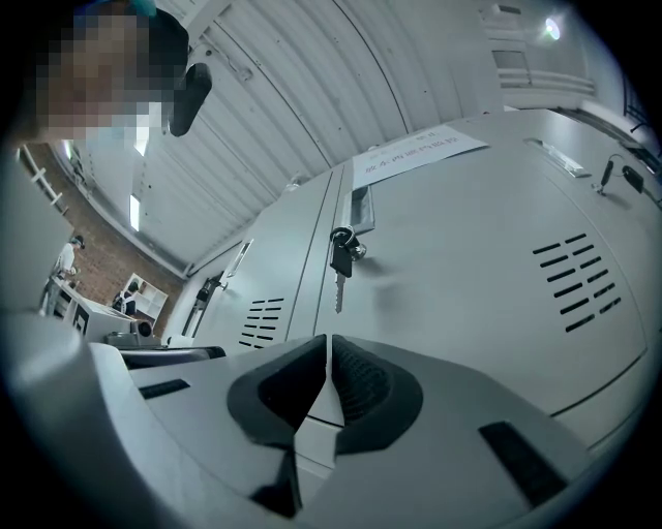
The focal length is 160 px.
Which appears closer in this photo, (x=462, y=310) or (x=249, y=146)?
(x=462, y=310)

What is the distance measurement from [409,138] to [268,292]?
0.375 metres

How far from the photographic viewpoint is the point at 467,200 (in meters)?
0.110

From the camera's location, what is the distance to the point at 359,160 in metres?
0.286

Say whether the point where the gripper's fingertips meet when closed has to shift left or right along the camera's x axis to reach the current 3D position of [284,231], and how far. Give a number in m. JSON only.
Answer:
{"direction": "left", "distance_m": 0.077}

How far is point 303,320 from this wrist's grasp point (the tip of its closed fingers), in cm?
3.5

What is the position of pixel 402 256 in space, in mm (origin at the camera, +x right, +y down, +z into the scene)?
(57, -4, 118)

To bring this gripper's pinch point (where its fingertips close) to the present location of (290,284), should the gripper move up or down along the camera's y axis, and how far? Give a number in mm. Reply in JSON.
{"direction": "up", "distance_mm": 27}

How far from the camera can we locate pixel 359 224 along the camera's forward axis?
6.68 inches

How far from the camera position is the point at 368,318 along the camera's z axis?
10.6 centimetres

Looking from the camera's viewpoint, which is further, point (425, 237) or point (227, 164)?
point (227, 164)

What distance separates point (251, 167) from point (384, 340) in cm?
181.2

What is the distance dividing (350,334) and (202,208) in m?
2.662

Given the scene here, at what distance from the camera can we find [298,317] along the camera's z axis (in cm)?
14.2

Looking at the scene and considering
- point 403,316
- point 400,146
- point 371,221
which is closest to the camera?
point 403,316

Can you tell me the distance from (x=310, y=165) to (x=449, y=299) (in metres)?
1.554

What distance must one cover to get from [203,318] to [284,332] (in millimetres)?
278

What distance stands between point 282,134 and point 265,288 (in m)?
1.466

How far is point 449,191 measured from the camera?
4.99 inches

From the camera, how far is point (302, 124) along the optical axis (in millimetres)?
1011

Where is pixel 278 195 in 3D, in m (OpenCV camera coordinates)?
(-0.583, -0.736, 1.609)

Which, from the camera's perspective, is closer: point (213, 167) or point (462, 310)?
point (462, 310)

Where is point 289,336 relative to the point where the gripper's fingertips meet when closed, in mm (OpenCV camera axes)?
(-32, 16, 28)

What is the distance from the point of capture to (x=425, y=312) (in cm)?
8.7

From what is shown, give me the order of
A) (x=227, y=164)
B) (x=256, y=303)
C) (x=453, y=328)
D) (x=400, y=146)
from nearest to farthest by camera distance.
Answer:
(x=453, y=328) < (x=256, y=303) < (x=400, y=146) < (x=227, y=164)

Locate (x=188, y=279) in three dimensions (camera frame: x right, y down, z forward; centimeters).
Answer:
(-367.5, 45.3, 319.2)

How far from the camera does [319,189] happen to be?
0.310 metres
